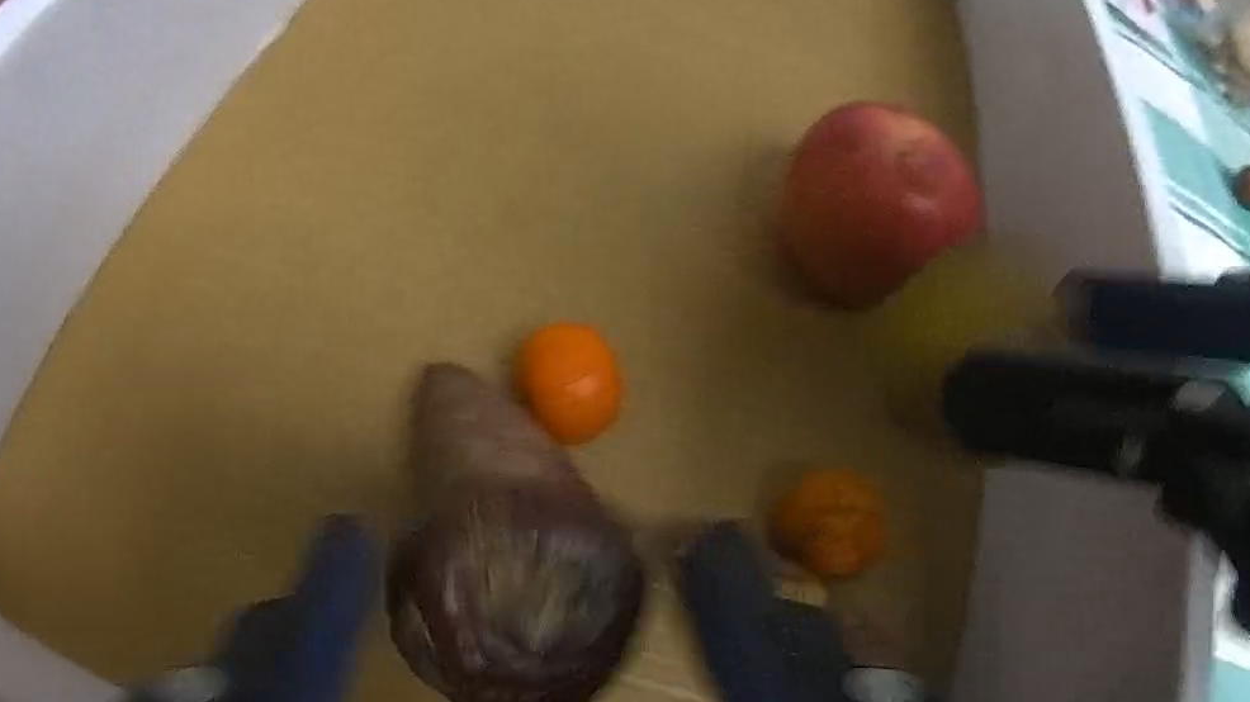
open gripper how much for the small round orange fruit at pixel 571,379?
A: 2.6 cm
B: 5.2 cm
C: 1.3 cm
A
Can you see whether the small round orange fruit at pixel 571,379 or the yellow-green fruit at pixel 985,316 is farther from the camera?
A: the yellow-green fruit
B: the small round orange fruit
B
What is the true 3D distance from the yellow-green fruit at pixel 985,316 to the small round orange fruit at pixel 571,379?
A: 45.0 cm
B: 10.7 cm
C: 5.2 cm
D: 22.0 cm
B
